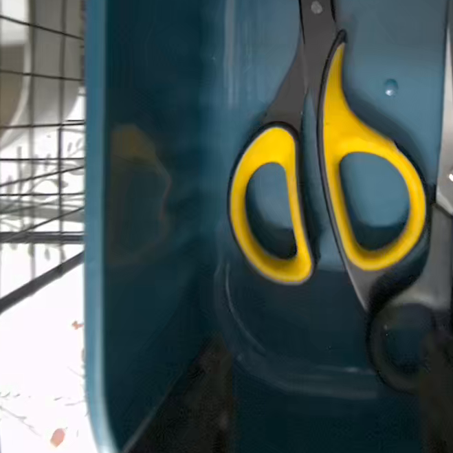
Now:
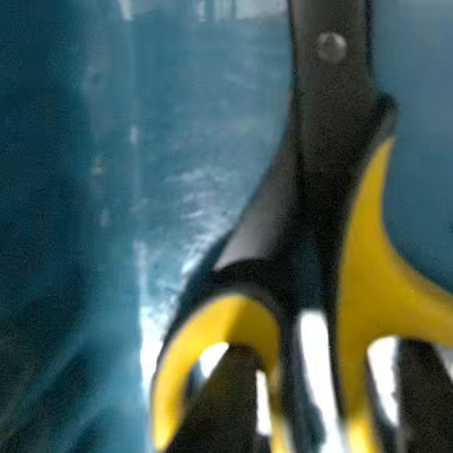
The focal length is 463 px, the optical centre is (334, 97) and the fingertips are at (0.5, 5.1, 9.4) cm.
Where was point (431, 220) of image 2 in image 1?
[370, 88]
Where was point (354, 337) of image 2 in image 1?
[331, 149]
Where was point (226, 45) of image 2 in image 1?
[273, 13]
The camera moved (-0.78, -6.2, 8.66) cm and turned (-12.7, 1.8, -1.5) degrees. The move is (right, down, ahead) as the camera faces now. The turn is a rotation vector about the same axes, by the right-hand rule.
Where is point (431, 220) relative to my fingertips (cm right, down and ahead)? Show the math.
Same point in image 1: (370, 88)
Lens distortion: small
Corrected for the turn = (370, 88) rotated by (12.7, -1.8, 1.5) degrees = (358, -16)
Parallax in y = -16 - 220 = -236 px
Pixels from centre = -16 - 97 = -113 px
Depth = (focal length * move down - pixels from centre * move ahead) / parallax = (463 * (-6.2) - (-113) * 8.66) / (-236) = (-2870.6 - (-978.58)) / (-236) = -1892.02 / (-236) = 8.0 cm
Right of the camera = (x - centre x) * depth / focal length = (431 - 334) * 8.0 / 463 = 1.7 cm
Down from the camera = (y - centre y) * depth / focal length = (220 - 97) * 8.0 / 463 = 2.1 cm
From the fingertips = (right, down, depth) - fingertips = (1.7, 2.1, 8.0) - (0.5, 5.1, 9.4) = (1.2, -3.0, -1.4) cm
Is that point where the fingertips would close? no
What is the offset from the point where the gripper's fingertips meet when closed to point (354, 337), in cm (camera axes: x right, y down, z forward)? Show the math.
Same point in image 1: (331, 149)
Lens distortion: small
Corrected for the turn = (331, 149) rotated by (12.7, -1.8, 1.5) degrees = (316, 46)
Parallax in y = 46 - 337 = -291 px
Pixels from centre = 46 - 97 = -51 px
Depth = (focal length * move down - pixels from centre * move ahead) / parallax = (463 * (-6.2) - (-51) * 8.66) / (-291) = (-2870.6 - (-441.66)) / (-291) = -2428.94 / (-291) = 8.3 cm
Right of the camera ~ 0.4 cm
Down from the camera ~ 4.0 cm
From the fingertips = (right, down, depth) - fingertips = (0.4, 4.0, 8.3) - (0.5, 5.1, 9.4) = (-0.1, -1.1, -1.1) cm
Is that point where the fingertips would close? maybe
